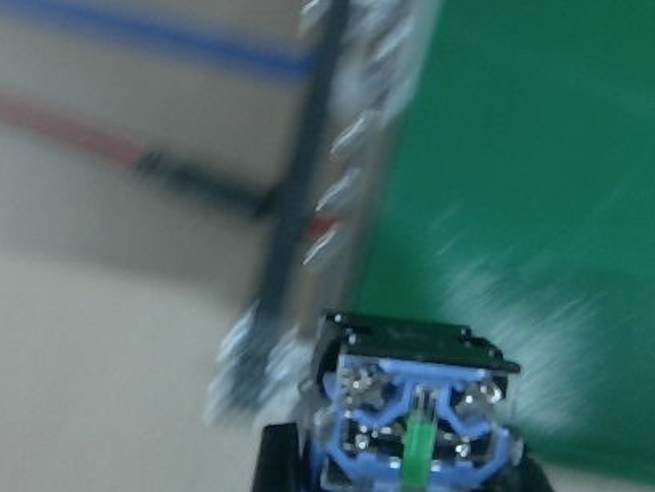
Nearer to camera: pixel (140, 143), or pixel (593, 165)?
Pixel (593, 165) is nearer the lens.

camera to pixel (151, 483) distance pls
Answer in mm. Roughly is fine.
Its depth is about 262 mm.

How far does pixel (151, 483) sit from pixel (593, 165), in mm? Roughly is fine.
Around 181 mm, point to point.

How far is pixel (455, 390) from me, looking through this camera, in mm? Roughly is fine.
Maybe 132 mm.

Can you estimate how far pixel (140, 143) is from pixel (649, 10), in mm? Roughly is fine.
Close to 161 mm.

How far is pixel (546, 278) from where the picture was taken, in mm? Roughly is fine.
I'd say 187 mm.

